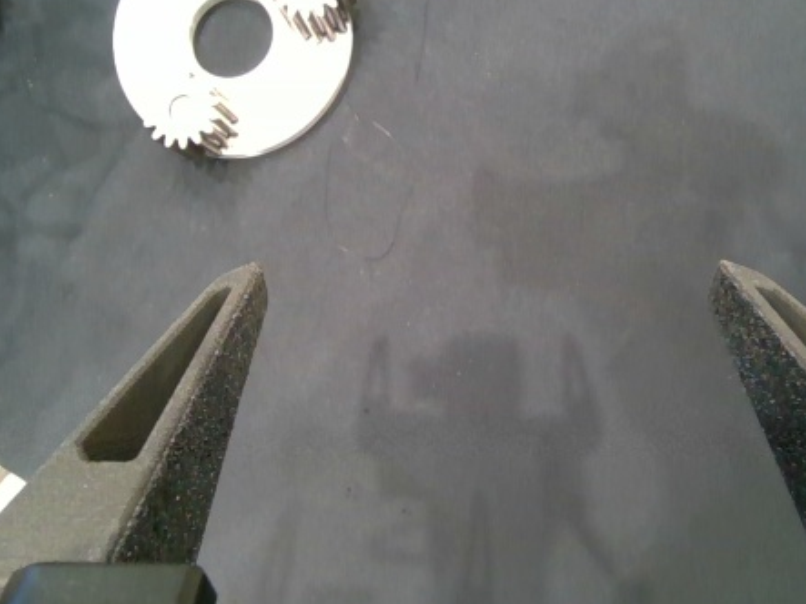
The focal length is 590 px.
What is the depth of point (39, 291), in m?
0.34
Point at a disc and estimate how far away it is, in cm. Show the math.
Pixel: (281, 95)
Opposite edges: (117, 69), (348, 69)
Apparent span = 348 - 117 = 231 px
Real span ≈ 13.3 cm
Depth = focal length · real span / apparent span = 590 · 13.3 / 231 = 34.0 cm
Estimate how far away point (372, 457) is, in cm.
32.7
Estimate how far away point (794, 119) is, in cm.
31.6
